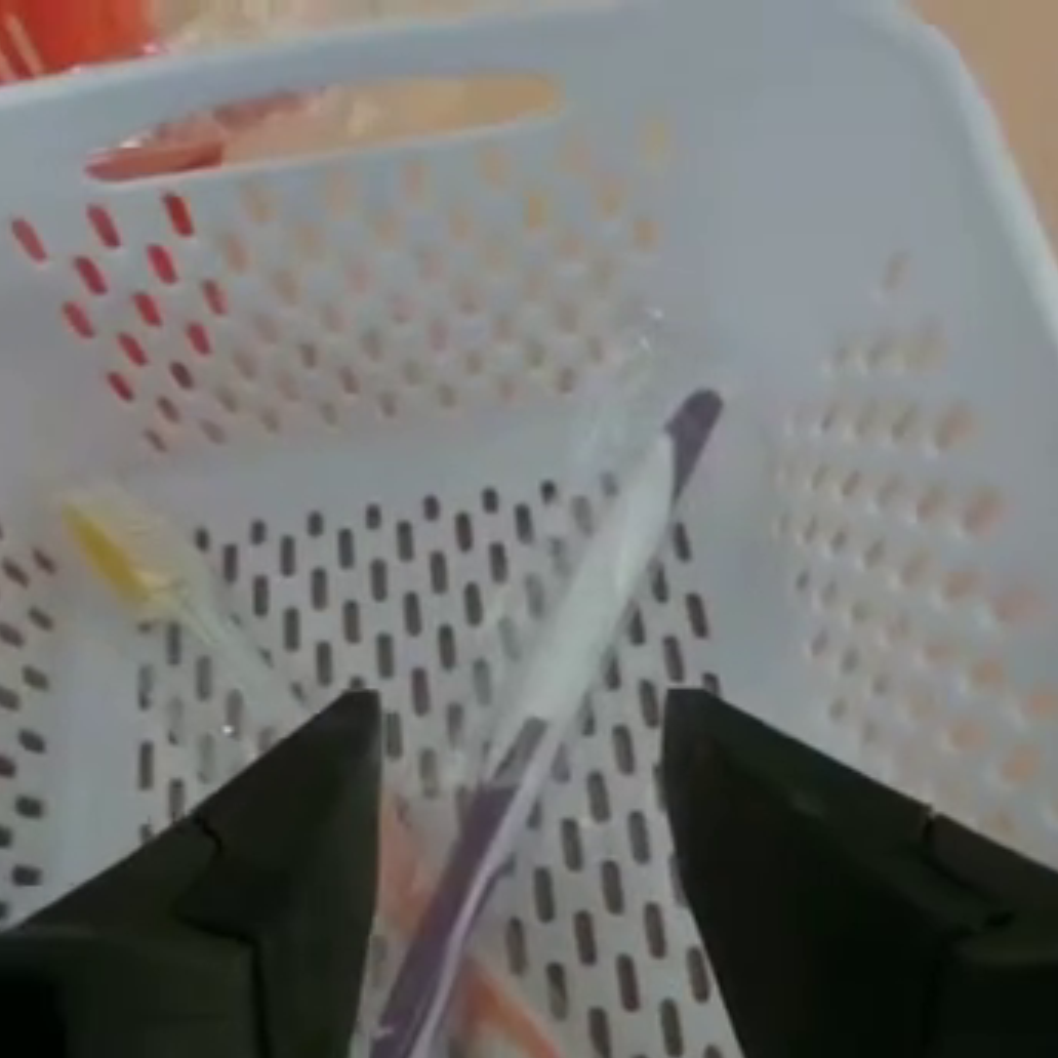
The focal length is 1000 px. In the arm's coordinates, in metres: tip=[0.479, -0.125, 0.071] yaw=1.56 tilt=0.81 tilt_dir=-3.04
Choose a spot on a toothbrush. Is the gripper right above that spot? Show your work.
Toothbrush: pixel (579, 635)
Where the gripper would land: (532, 827)
Gap right in the image ≈ 0.010 m
Gap up in the image ≈ 0.033 m
Image right, in the arm's axes = (cos(yaw), sin(yaw)) = (cos(1.56), sin(1.56)) = (0.011, 1.000)
Image up, in the arm's axes = (-sin(yaw), cos(yaw)) = (-1.000, 0.011)
Move = gap right × image right + gap up × image up = 0.010 × (0.011, 1.000) + 0.033 × (-1.000, 0.011) = (-0.033, 0.010) m
Goal = tip + move = (0.479, -0.125) + (-0.033, 0.010) = (0.446, -0.115) m
Distance to move = √((-0.033)² + 0.010²) = 0.034 m
Lined up (within 0.02 m)? 0.034 ≥ 0.02, so no
